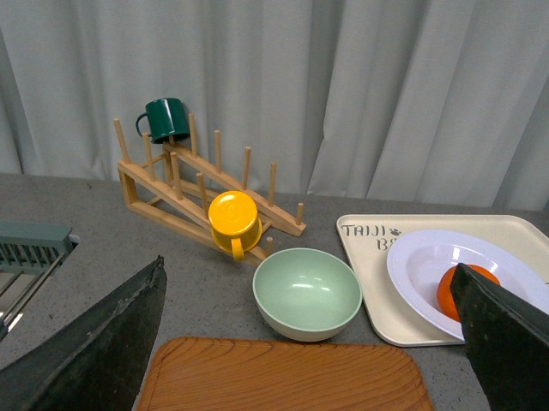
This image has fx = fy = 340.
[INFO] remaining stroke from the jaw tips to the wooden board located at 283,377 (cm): 15.1
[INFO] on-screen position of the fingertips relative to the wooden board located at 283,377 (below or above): above
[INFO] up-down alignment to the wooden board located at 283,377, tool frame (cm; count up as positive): -27.4
